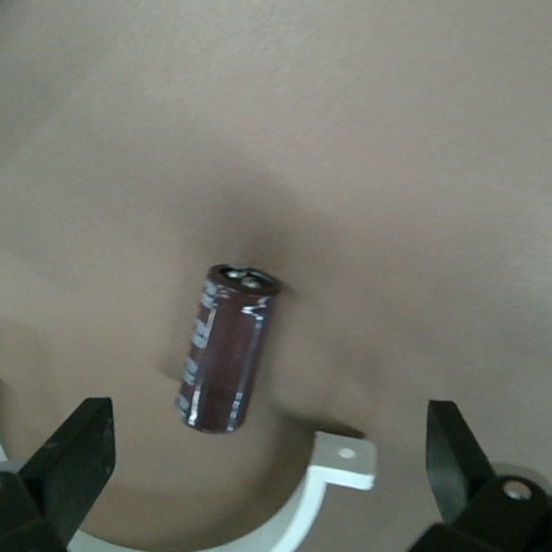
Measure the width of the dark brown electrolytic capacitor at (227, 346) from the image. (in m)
about 0.028 m
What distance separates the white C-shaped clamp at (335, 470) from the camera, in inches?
about 8.3 in
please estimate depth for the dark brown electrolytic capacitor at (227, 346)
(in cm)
about 20.3 cm
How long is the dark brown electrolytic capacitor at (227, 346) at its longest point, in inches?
about 2.6 in
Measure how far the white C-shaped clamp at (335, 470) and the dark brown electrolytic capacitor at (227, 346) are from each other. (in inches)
about 2.6 in
